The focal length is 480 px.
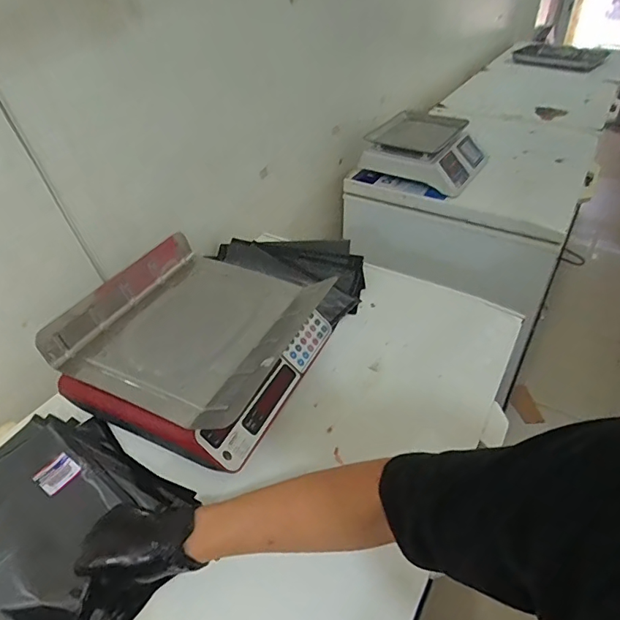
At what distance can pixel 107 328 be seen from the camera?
787 millimetres

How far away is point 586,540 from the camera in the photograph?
1.186ft

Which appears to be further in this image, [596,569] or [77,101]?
[77,101]

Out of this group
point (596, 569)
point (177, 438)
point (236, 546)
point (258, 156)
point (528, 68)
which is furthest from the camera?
point (528, 68)

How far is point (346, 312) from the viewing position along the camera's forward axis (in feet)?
3.212

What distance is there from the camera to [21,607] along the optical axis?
55.1 centimetres

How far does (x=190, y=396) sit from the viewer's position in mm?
686

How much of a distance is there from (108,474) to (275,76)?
47.97 inches

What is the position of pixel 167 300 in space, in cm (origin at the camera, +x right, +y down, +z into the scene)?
(-26.3, -1.7, 88.2)

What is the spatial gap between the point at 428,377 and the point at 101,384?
531 millimetres

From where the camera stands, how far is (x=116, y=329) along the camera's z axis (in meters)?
0.798

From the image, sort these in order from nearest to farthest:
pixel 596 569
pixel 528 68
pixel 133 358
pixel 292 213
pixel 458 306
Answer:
1. pixel 596 569
2. pixel 133 358
3. pixel 458 306
4. pixel 292 213
5. pixel 528 68

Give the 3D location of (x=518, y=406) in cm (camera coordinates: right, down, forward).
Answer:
(90.9, 42.2, 208.0)

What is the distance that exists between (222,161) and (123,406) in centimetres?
70.1

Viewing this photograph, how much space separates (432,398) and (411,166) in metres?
0.871

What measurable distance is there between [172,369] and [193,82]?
712 mm

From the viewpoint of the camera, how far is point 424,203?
140.6 centimetres

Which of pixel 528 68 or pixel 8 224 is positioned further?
pixel 528 68

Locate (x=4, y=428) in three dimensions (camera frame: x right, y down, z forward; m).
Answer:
(-0.488, 0.188, 0.762)

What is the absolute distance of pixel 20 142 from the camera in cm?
67.4

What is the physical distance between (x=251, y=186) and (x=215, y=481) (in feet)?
2.622

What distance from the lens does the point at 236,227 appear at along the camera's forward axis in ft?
3.874

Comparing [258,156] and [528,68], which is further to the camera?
[528,68]
